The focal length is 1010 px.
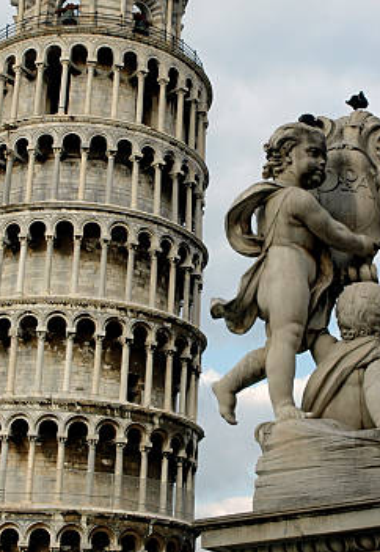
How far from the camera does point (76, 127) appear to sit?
45.0 m

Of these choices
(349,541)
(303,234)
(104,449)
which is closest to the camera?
(349,541)

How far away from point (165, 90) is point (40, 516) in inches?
803

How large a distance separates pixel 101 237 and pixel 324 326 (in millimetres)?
38280

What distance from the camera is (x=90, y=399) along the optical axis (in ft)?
134

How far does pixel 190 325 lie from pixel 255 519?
4044 cm

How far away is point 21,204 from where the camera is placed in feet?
144

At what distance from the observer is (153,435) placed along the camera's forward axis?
4244 cm

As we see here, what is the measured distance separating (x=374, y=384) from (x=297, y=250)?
0.89 m

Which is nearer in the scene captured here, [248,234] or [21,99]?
[248,234]

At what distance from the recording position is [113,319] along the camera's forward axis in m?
42.5

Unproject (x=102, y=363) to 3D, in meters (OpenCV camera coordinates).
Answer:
(-3.65, 3.65, 42.27)

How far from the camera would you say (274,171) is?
5.63 metres

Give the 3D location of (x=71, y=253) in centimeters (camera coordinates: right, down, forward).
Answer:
(-512, -99, 4370)

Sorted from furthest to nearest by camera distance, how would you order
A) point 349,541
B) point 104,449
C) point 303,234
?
point 104,449
point 303,234
point 349,541

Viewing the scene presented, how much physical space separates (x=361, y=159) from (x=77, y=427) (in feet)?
119

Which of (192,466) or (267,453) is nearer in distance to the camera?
(267,453)

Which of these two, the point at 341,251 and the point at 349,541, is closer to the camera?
the point at 349,541

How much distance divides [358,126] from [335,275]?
1.04 m

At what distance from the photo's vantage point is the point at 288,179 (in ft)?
18.2

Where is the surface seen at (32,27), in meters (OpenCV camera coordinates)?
(-7.54, -11.90, 48.39)

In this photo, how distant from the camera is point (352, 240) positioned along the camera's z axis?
5392 mm

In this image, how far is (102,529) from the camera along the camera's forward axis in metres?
39.6
